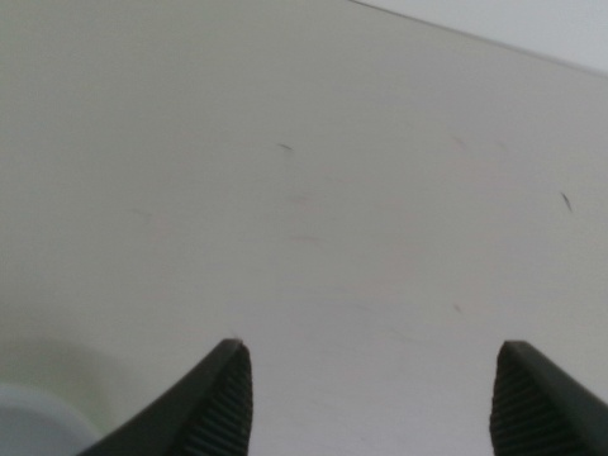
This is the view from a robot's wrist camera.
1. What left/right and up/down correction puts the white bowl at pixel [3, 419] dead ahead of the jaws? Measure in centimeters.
Roughly 20.9 cm to the left and 15.2 cm down.
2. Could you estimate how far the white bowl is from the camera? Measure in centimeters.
Around 34.3 cm.
